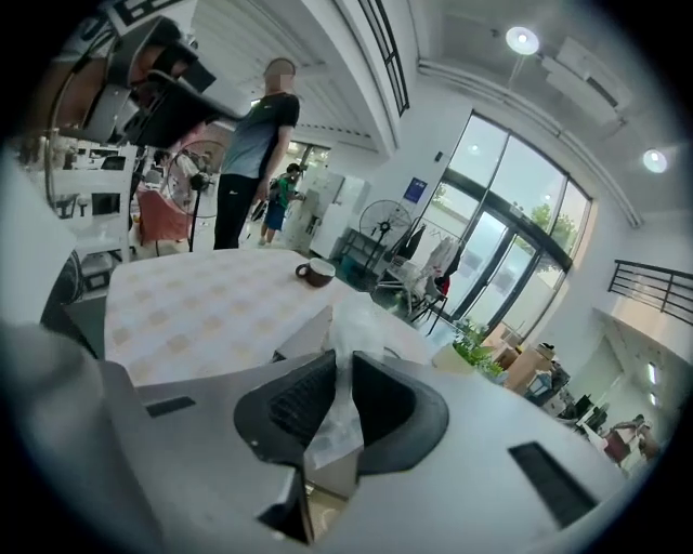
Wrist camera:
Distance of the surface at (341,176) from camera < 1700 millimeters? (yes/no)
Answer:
No.
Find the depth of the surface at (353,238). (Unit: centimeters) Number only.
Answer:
335.1
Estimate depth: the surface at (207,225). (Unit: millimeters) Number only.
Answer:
2341
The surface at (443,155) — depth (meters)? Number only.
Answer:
2.560
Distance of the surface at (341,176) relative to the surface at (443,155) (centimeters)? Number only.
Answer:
211.5
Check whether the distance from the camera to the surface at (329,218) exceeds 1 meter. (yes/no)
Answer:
Yes.
